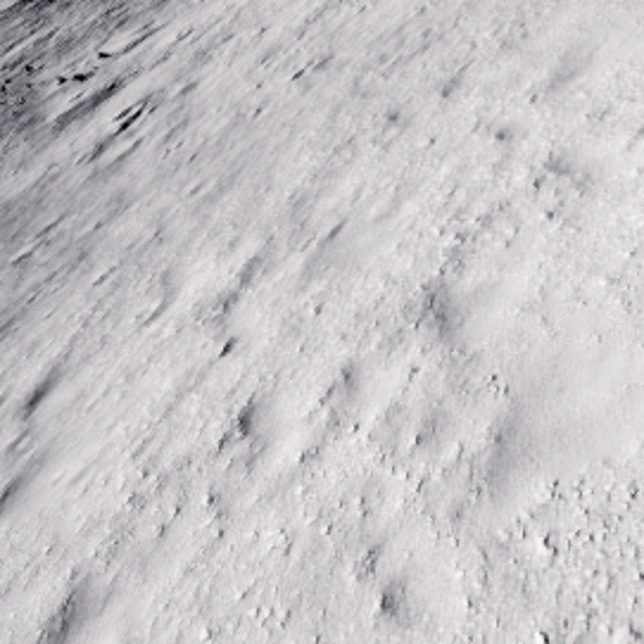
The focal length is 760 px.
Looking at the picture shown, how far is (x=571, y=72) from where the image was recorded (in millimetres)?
9266

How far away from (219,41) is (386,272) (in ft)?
49.9

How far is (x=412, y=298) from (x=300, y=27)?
12939 millimetres

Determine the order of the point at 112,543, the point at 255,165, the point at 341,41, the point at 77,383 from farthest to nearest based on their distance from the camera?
1. the point at 341,41
2. the point at 255,165
3. the point at 77,383
4. the point at 112,543

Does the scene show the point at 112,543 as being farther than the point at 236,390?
No

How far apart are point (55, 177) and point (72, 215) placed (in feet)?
9.60

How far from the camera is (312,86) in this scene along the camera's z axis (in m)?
14.4

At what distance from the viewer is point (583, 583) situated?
4.73 meters

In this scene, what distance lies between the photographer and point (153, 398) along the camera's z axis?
9026mm

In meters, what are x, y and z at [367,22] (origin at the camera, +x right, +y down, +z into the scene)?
(1.02, -6.68, 15.98)

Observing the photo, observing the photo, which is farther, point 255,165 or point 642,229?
point 255,165

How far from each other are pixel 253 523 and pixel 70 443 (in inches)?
135

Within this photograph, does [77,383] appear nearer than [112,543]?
No

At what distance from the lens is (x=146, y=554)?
23.7 feet

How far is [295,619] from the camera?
5.79 m

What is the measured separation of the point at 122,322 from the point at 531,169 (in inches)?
235

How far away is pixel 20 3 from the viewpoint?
47.3m

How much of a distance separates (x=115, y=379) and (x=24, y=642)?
327 centimetres

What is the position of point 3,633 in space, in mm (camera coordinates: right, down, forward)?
(-2753, 2642, 7486)

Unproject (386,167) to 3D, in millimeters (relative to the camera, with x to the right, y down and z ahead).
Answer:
(899, -2160, 10154)

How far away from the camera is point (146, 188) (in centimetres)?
1440

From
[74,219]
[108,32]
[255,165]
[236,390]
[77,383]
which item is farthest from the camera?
[108,32]

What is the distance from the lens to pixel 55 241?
47.5ft
